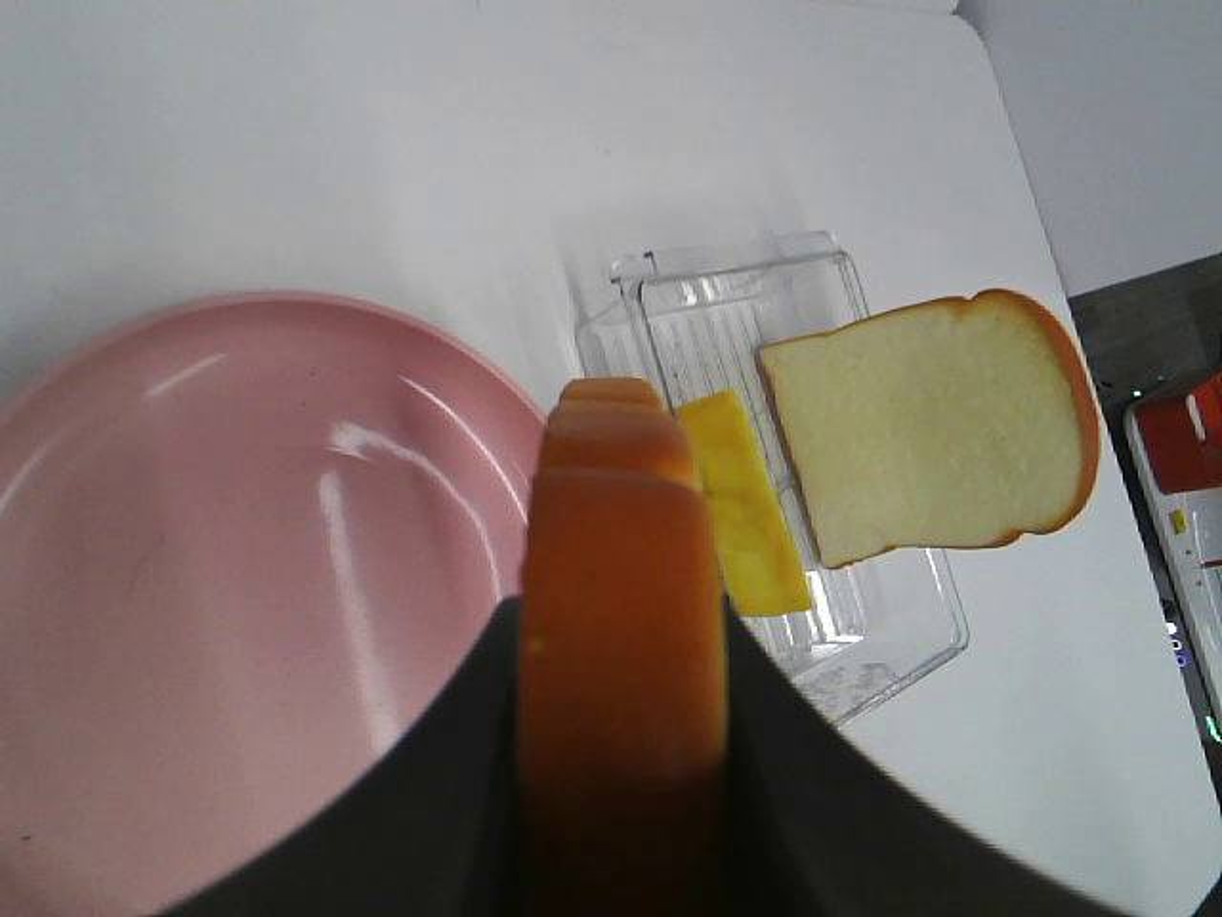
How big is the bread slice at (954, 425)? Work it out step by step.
True span ≈ 13.2 cm
Opposite edges: (796, 469), (1089, 389)
Span in the image = √((1089 − 796)² + (469 − 389)²) = 304 px
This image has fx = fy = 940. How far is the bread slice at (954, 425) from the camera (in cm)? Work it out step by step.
Depth = focal length × true span ÷ span in the image = 940 × 13.2 ÷ 304 = 40.8 cm
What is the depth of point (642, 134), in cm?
43.6
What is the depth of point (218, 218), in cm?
31.4
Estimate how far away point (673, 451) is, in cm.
10.9
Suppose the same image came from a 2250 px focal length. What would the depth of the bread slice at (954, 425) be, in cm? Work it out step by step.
Depth = focal length × true span ÷ span in the image = 2250 × 13.2 ÷ 304 = 97.7 cm
